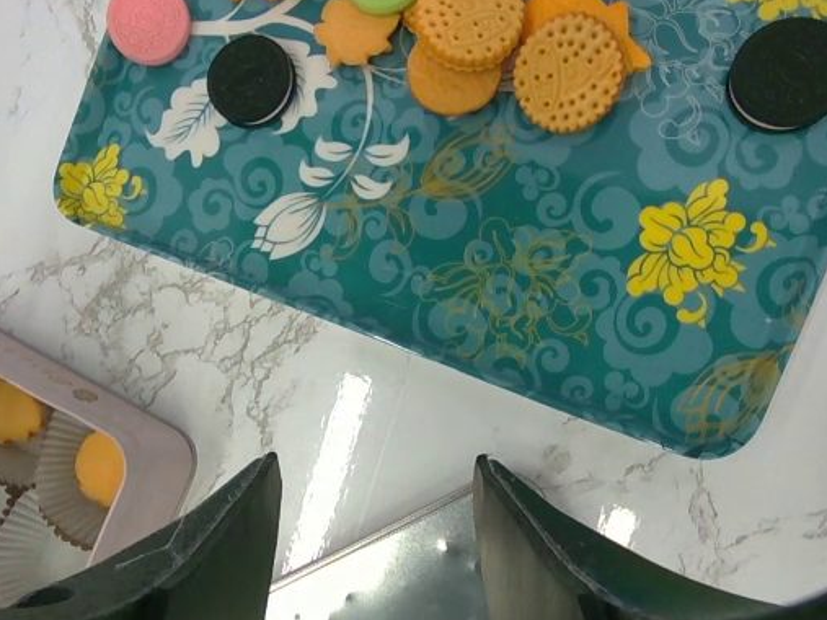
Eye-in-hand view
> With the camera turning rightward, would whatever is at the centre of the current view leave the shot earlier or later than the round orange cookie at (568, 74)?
earlier
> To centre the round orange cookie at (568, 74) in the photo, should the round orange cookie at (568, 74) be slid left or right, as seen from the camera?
left
